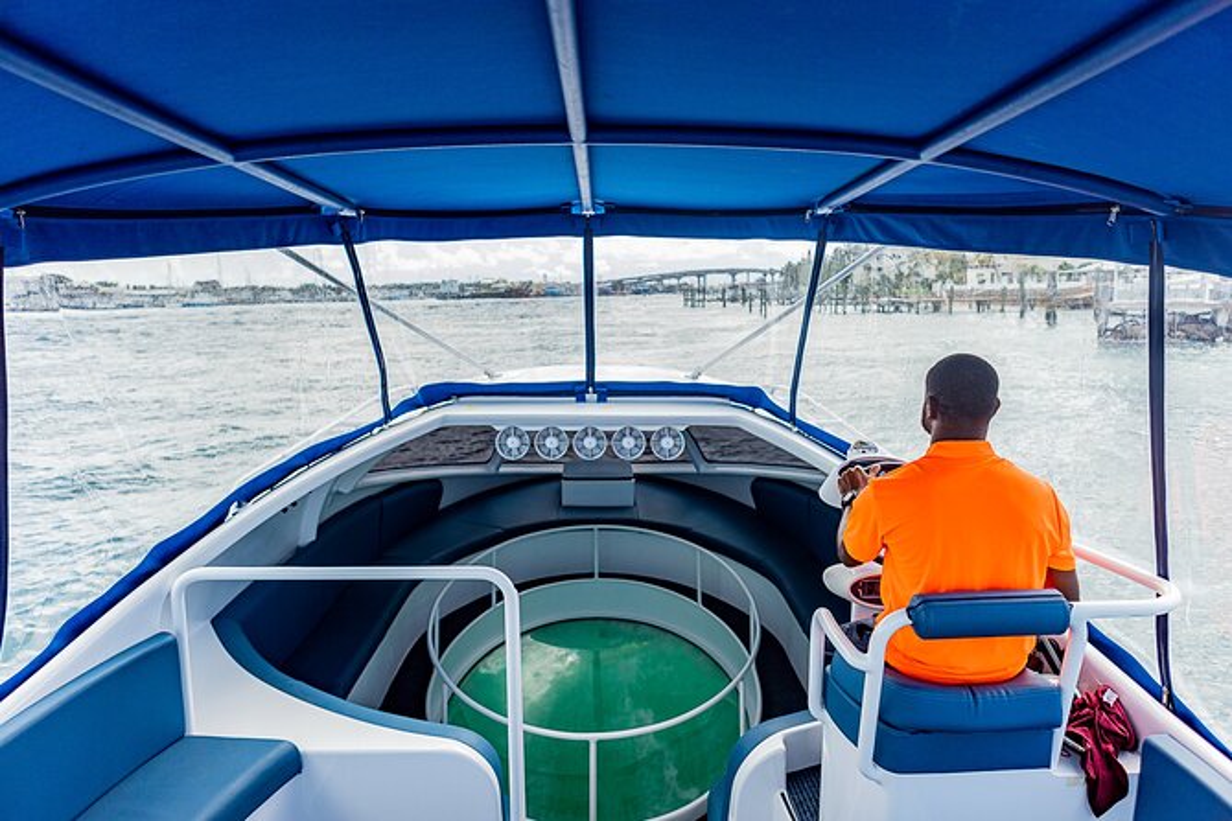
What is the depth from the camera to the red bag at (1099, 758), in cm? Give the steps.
Edges: (1085, 690), (1122, 799)
True span across the line of sight ≈ 27.9 cm
Span in the image = √((1122 - 1085)² + (799 - 690)²) = 115 px
Focal length ≈ 700 px
Depth = focal length · true span / span in the image = 700 · 27.9 / 115 = 169.8 cm
